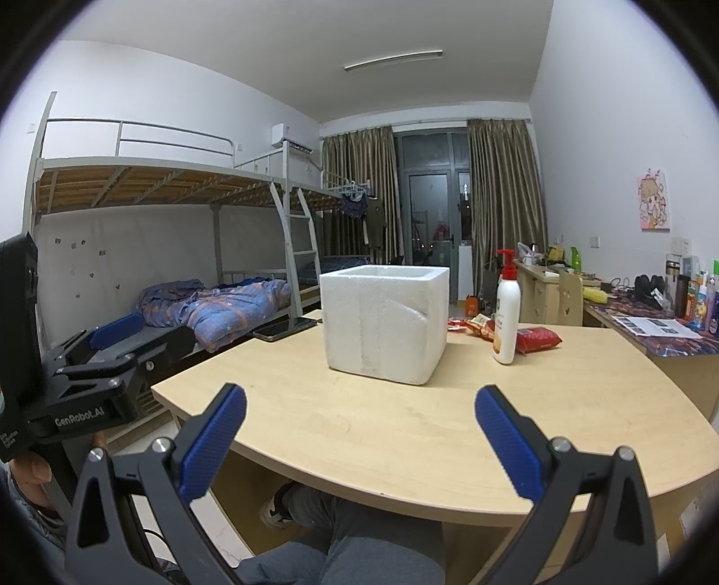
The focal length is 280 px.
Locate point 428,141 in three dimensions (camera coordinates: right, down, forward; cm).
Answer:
(99.5, -241.0, 343.1)

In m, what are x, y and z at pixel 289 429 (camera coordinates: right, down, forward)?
(-0.083, 0.145, 0.294)

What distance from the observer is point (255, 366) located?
0.467 metres

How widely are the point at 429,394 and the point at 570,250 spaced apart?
2677 millimetres

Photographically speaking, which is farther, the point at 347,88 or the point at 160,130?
the point at 347,88

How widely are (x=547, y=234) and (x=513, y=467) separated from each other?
3791 mm

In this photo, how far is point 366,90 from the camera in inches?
112.61

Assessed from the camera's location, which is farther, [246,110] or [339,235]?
[339,235]

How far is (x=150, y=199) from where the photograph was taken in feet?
5.232

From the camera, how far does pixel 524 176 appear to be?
9.361 feet

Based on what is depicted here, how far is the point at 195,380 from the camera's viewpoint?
0.403 meters

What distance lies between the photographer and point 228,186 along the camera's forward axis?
1.808 m

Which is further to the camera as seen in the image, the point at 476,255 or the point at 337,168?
the point at 337,168

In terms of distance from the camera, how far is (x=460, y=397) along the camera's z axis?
13.59 inches

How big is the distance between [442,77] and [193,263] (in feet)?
11.557

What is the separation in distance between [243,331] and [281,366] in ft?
4.109

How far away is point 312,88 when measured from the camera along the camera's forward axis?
273.0 centimetres

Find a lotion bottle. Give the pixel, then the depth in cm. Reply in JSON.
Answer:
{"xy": [506, 314], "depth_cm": 40.9}
